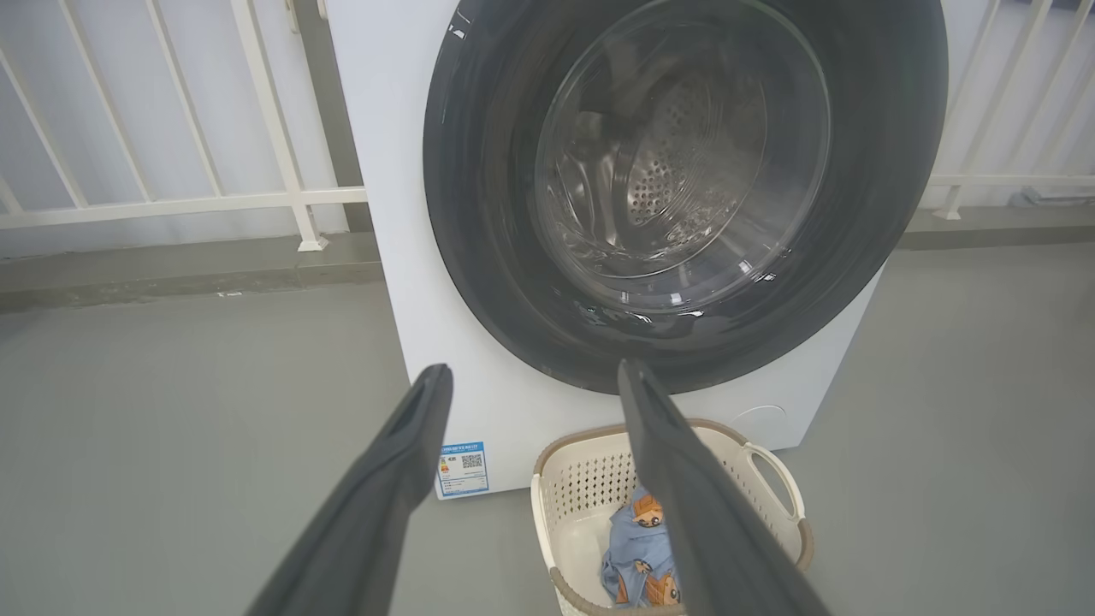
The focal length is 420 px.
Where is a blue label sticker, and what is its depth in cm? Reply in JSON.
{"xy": [462, 469], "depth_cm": 54.9}
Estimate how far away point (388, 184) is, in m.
0.356
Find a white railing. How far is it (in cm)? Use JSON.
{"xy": [294, 198], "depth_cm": 106.3}
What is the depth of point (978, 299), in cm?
109.5
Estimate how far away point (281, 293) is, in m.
1.096
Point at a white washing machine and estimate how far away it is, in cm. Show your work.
Location: (648, 161)
Endpoints: (380, 248), (891, 248)
Size in the image = 891 − 380 = 511 px
Physical size ≈ 50.7 cm
Depth = focal length × physical size / size in the image = 420 × 50.7 / 511 = 41.7 cm
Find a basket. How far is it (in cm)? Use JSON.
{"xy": [583, 476], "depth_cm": 56.1}
